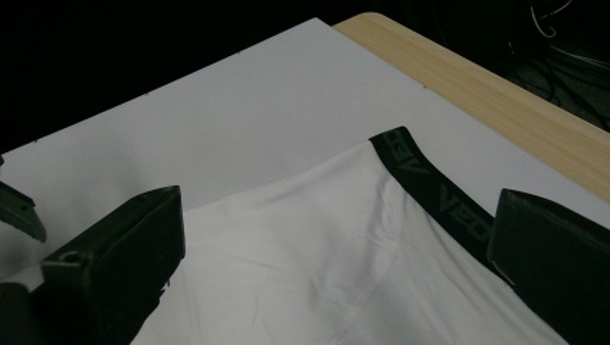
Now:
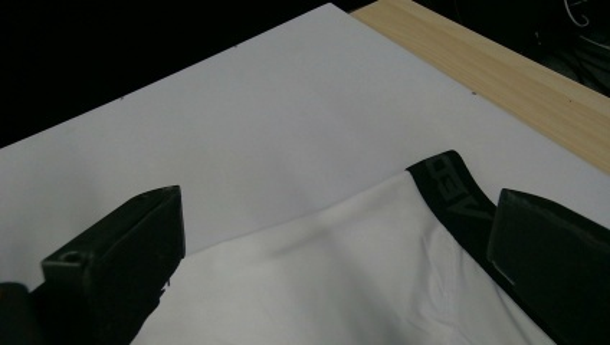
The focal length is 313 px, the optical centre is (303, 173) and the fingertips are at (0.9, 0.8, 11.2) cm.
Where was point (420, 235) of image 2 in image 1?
[377, 184]
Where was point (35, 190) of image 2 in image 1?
[84, 164]
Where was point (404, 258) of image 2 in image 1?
[365, 199]
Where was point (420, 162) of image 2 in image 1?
[379, 134]
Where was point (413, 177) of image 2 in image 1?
[373, 145]
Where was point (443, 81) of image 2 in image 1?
[401, 77]
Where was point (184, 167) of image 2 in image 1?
[200, 143]
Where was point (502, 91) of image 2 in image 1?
[449, 86]
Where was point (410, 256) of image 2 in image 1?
[370, 198]
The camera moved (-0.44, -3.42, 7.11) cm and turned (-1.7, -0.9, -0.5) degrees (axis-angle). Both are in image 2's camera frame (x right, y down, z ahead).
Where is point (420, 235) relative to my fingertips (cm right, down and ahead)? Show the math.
Same point in image 1: (377, 184)
Lens distortion: small
With the camera's turn undone = (377, 184) rotated by (1.7, 0.9, 0.5) degrees = (382, 175)
Disparity in y = 175 - 235 = -60 px
Pixels from centre = 175 - 173 = 2 px
Depth = (focal length × move down - pixels from centre × move ahead) / disparity = (313 × (-3.42) - 2 × 7.11) / (-60) = (-1070.46 - 14.22) / (-60) = -1084.68 / (-60) = 18.1 cm
Right of the camera = (x - centre x) × depth / focal length = (420 - 303) × 18.1 / 313 = 6.8 cm
Down from the camera = (y - centre y) × depth / focal length = (235 - 173) × 18.1 / 313 = 3.6 cm
Offset = (right, down, depth) - fingertips = (6.8, 3.6, 18.1) - (0.9, 0.8, 11.2) = (5.9, 2.8, 6.9) cm
Between the fingers? no
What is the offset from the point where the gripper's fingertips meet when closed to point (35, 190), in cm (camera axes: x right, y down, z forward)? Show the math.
Same point in image 1: (84, 164)
Lens distortion: small
With the camera's turn undone = (84, 164) rotated by (1.7, 0.9, 0.5) degrees = (91, 153)
Disparity in x = 91 - 35 = 56 px
Pixels from centre = 91 - 303 = -212 px
Depth = (focal length × move right - pixels from centre × move ahead) / disparity = (313 × (-0.44) - (-212) × 7.11) / 56 = (-137.72 - (-1507.32)) / 56 = 1369.6 / 56 = 24.5 cm
Right of the camera ≈ -21.3 cm
Down from the camera ≈ 1.3 cm
Offset = (right, down, depth) - fingertips = (-21.3, 1.3, 24.5) - (0.9, 0.8, 11.2) = (-22.2, 0.5, 13.3) cm
Between the fingers? no
